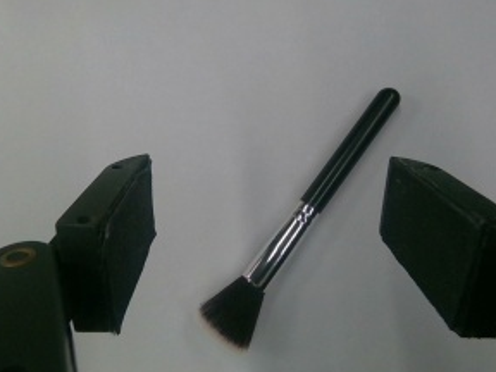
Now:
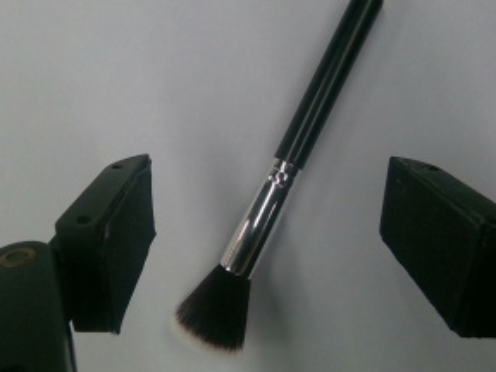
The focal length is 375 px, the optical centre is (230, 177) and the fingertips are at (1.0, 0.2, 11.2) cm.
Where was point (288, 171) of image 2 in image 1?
[309, 212]
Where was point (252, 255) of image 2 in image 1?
[270, 273]
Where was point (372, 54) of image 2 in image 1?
[386, 139]
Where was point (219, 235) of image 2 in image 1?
[246, 252]
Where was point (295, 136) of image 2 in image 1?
[318, 187]
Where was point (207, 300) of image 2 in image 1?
[228, 301]
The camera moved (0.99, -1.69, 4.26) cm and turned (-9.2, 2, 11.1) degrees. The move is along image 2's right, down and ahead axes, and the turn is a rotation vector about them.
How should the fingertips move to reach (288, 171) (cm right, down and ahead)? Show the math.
Same point in image 1: (309, 212)
Lens distortion: small
Corrected for the turn = (309, 212) rotated by (9.2, -2, -11.1) degrees = (295, 137)
Parallax in y = 137 − 171 = -34 px
Pixels from centre = 137 − 177 = -40 px
Depth = (focal length × move down − pixels from centre × move ahead) / parallax = (375 × (-1.69) − (-40) × 4.26) / (-34) = (-633.75 − (-170.4)) / (-34) = -463.35 / (-34) = 13.6 cm
Right of the camera = (x − centre x) × depth / focal length = (288 − 230) × 13.6 / 375 = 2.1 cm
Down from the camera = (y − centre y) × depth / focal length = (171 − 177) × 13.6 / 375 = -0.2 cm
Offset = (right, down, depth) − fingertips = (2.1, -0.2, 13.6) − (1.0, 0.2, 11.2) = (1.1, -0.4, 2.4) cm
Between the fingers? no
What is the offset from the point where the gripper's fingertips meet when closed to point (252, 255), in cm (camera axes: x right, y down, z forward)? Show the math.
Same point in image 1: (270, 273)
Lens distortion: small
Corrected for the turn = (270, 273) rotated by (9.2, -2, -11.1) degrees = (267, 203)
Parallax in y = 203 − 255 = -52 px
Pixels from centre = 203 − 177 = 26 px
Depth = (focal length × move down − pixels from centre × move ahead) / parallax = (375 × (-1.69) − 26 × 4.26) / (-52) = (-633.75 − 110.76) / (-52) = -744.51 / (-52) = 14.3 cm
Right of the camera = (x − centre x) × depth / focal length = (252 − 230) × 14.3 / 375 = 0.8 cm
Down from the camera = (y − centre y) × depth / focal length = (255 − 177) × 14.3 / 375 = 3.0 cm
Offset = (right, down, depth) − fingertips = (0.8, 3.0, 14.3) − (1.0, 0.2, 11.2) = (-0.2, 2.8, 3.1) cm
Between the fingers? no
